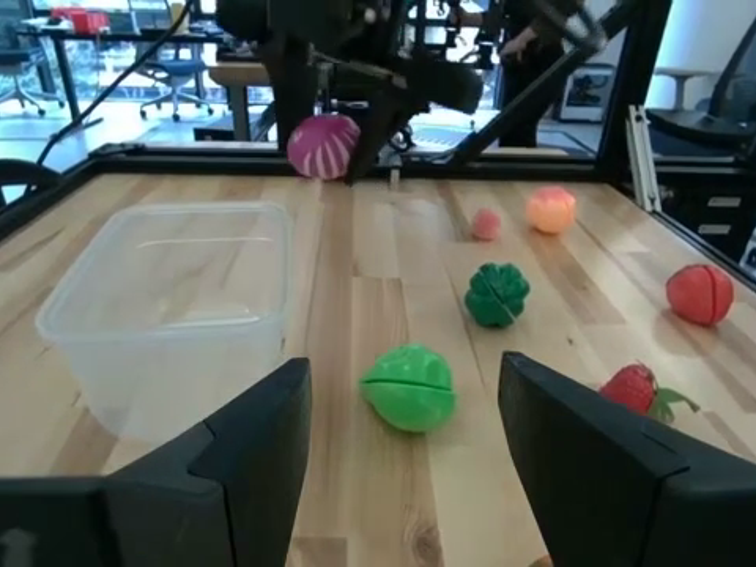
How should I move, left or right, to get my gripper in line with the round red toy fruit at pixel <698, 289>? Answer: I'd say right.
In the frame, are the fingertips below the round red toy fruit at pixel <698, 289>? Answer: Yes.
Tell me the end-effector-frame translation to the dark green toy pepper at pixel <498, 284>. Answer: It's 3.8 inches to the right, 2.8 inches down and 10.5 inches forward in the gripper's frame.
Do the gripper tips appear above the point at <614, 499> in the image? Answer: Yes.
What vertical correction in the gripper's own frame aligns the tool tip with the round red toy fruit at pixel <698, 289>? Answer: The gripper's vertical error to the round red toy fruit at pixel <698, 289>, expressed in its own frame, is 3.2 inches down.
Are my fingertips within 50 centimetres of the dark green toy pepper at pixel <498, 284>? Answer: yes
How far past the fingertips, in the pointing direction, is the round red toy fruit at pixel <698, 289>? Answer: 11.1 inches.
